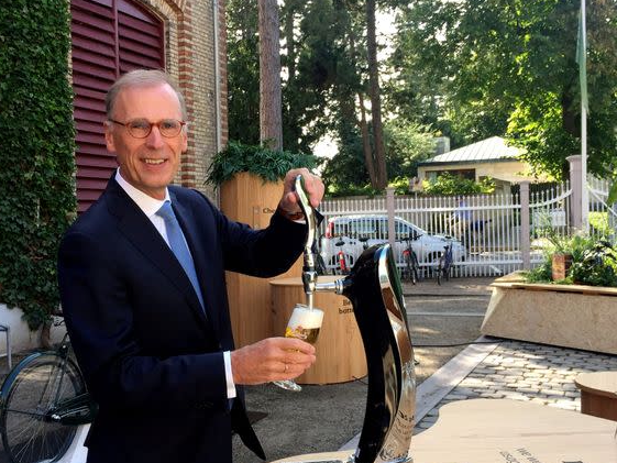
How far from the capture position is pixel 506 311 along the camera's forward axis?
924 centimetres

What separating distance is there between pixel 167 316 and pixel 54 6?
828 centimetres

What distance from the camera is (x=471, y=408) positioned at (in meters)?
2.67

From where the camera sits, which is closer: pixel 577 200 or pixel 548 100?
pixel 577 200

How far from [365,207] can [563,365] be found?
34.1 feet

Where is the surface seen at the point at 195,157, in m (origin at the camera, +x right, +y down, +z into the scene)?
(-1.95, -1.27, 12.56)

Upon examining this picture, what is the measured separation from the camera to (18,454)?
13.7 feet

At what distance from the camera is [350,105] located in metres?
30.7

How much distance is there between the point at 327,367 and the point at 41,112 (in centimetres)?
471

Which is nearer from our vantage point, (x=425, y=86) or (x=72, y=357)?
(x=72, y=357)

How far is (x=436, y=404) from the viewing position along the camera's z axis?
6.23 m

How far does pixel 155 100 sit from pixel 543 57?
23.1 metres

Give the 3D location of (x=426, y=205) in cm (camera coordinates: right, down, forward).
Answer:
(282, -63, 1773)

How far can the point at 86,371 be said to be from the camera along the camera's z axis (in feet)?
5.69

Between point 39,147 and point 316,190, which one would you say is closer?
point 316,190

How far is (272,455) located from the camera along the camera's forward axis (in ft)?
16.0

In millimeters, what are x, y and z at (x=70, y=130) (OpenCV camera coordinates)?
(-3030, -1290, 9274)

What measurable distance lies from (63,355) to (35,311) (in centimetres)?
463

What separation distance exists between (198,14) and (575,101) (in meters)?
15.2

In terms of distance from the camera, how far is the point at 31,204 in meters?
8.60

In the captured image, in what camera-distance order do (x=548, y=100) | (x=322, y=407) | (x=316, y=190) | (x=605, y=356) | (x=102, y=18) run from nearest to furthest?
1. (x=316, y=190)
2. (x=322, y=407)
3. (x=605, y=356)
4. (x=102, y=18)
5. (x=548, y=100)

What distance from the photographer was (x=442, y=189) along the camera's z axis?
94.0ft

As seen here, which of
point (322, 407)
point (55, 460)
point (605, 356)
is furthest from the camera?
point (605, 356)
